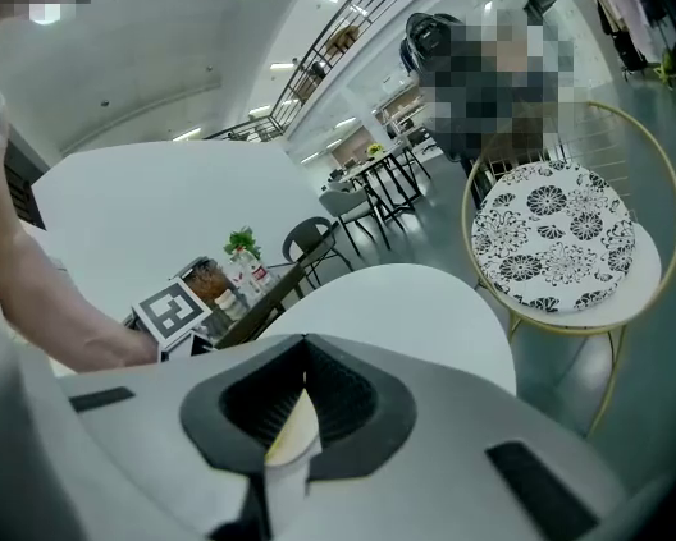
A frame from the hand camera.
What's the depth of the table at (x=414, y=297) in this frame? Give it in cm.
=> 30.2 cm
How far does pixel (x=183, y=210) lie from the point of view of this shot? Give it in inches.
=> 82.0 in
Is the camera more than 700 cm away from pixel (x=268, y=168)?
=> no
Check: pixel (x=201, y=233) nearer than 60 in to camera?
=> no
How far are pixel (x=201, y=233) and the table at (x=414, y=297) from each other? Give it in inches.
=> 111.4 in
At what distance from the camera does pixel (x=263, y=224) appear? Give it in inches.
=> 111.2 in
